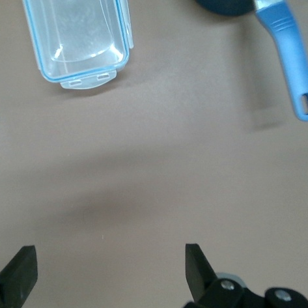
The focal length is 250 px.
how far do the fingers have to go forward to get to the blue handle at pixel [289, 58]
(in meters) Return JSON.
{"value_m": 0.164}
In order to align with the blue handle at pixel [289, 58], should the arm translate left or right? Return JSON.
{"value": "right"}
